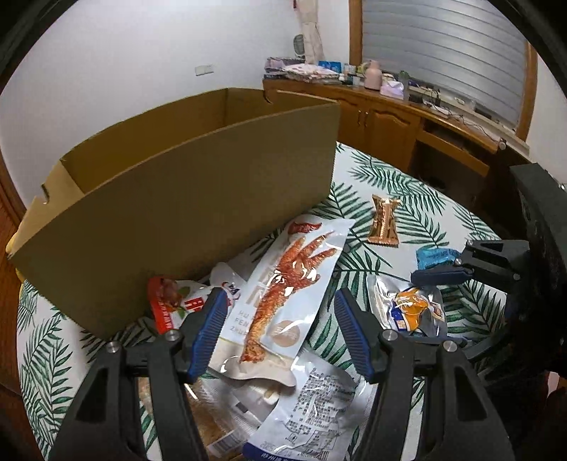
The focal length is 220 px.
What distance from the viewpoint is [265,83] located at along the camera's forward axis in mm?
1768

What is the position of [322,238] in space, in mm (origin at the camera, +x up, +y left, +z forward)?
(-3, -36, 190)

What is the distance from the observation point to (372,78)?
1.161m

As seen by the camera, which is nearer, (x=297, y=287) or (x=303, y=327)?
(x=303, y=327)

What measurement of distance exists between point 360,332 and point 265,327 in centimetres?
7.3

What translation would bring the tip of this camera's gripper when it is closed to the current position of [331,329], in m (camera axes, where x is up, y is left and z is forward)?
(-0.038, -0.038, 0.024)

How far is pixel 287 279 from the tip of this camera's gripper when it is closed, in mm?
35

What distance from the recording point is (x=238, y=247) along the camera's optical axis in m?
0.202

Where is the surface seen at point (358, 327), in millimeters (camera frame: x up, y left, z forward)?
(-39, -32, 82)

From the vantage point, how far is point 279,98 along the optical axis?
0.776ft

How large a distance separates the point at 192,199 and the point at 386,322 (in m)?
0.171

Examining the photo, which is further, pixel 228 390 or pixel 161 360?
pixel 228 390

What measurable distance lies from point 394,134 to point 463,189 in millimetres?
694

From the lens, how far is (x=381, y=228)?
21.8 centimetres

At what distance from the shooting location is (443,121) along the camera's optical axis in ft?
2.644

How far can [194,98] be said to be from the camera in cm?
27.8

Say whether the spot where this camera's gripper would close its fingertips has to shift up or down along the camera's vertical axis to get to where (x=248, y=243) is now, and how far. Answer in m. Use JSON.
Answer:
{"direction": "up", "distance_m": 0.027}

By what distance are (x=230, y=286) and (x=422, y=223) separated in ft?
0.782

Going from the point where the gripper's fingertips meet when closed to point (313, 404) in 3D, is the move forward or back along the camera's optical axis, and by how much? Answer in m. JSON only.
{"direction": "back", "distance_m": 0.030}

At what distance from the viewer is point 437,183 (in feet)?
4.120

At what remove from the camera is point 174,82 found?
1.302 m

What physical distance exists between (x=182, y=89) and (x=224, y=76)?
15.95 inches

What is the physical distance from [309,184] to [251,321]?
0.146 metres

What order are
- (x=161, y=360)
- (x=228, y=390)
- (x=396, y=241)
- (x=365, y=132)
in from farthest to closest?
1. (x=365, y=132)
2. (x=396, y=241)
3. (x=228, y=390)
4. (x=161, y=360)

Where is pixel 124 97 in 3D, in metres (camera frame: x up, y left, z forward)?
(1.069, 1.222, 1.091)

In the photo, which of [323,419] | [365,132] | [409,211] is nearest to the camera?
[323,419]
